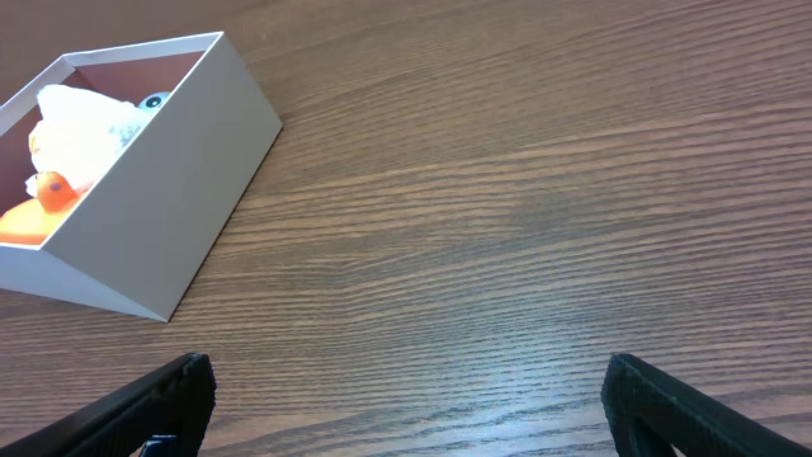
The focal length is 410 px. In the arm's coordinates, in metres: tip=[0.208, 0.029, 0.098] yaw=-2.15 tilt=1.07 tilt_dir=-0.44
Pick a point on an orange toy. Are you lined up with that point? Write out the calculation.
Orange toy: pixel (29, 221)
Spot straight below the gripper: (464, 448)
Error right in the image ≈ -0.275 m
Error up in the image ≈ 0.135 m
Image right, in the arm's axes = (cos(yaw), sin(yaw)) = (cos(-2.15), sin(-2.15)) = (-0.547, -0.837)
Image up, in the arm's axes = (-sin(yaw), cos(yaw)) = (0.837, -0.547)
Move = error right · image right + error up · image up = -0.275 · (-0.547, -0.837) + 0.135 · (0.837, -0.547) = (0.263, 0.156) m
Target = tip + move = (0.208, 0.029) + (0.263, 0.156) = (0.471, 0.185) m
Length of the move = √(0.263² + 0.156²) = 0.306 m
Lined up (within 0.02 m)? 0.306 ≥ 0.02, so no
